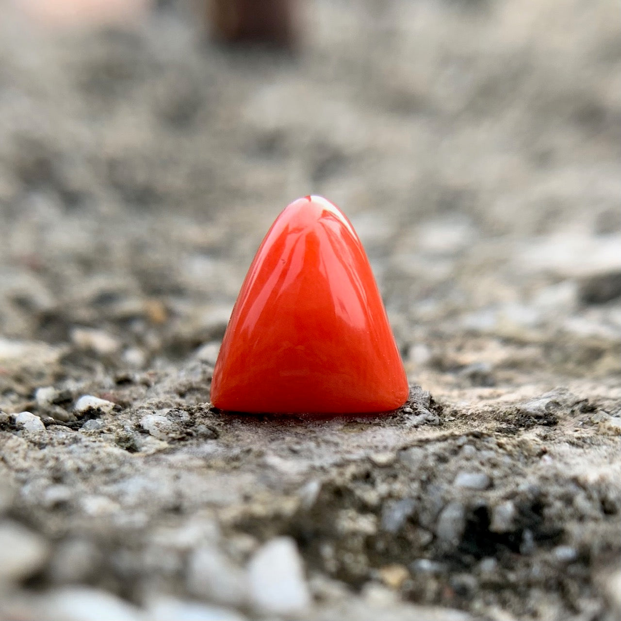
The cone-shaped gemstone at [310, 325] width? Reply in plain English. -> That'd be about 12 mm.
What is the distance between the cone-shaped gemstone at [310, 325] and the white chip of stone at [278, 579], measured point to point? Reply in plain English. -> ~17 mm
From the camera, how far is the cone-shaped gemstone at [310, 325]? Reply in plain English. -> Its depth is about 57 mm.
